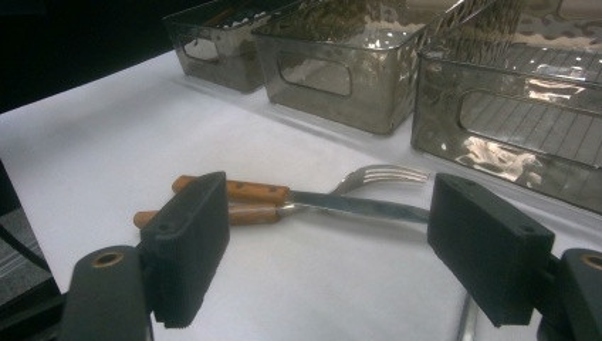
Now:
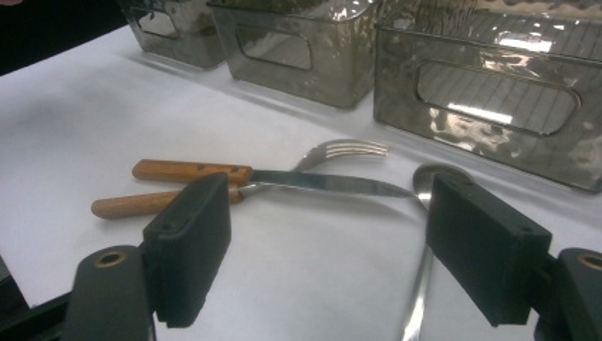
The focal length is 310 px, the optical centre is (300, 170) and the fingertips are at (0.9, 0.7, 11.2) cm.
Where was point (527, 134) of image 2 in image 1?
[576, 166]
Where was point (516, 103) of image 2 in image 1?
[561, 135]
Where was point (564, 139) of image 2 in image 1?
out of view
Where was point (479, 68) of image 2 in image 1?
[524, 98]
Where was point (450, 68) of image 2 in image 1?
[490, 99]
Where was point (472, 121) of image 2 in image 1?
[515, 151]
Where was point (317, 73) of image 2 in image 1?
[355, 99]
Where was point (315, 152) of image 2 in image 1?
[354, 177]
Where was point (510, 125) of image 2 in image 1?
[557, 157]
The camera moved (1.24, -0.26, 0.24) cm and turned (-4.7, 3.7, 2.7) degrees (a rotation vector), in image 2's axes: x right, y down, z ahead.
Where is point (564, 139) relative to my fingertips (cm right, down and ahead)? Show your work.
Same point in image 1: out of view, so can't triangulate
Depth by eye ≈ 16.8 cm
Right of the camera ≈ 14.5 cm
Down from the camera ≈ -1.7 cm
From the fingertips = (right, down, depth) - fingertips = (14.5, -1.7, 16.8) - (0.9, 0.7, 11.2) = (13.6, -2.4, 5.6) cm
Would the fingertips close on that exact spot? no
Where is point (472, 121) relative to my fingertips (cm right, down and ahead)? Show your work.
Same point in image 1: (515, 151)
Lens distortion: small, but there's too little parallax to triangulate reliably
Depth by eye ≈ 19.6 cm
Right of the camera = (x - centre x) · depth / focal length = (472 - 300) · 19.6 / 310 = 10.9 cm
Down from the camera = (y - centre y) · depth / focal length = (121 - 170) · 19.6 / 310 = -3.1 cm
From the fingertips = (right, down, depth) - fingertips = (10.9, -3.1, 19.6) - (0.9, 0.7, 11.2) = (10.0, -3.8, 8.4) cm
Would the fingertips close on that exact spot? no
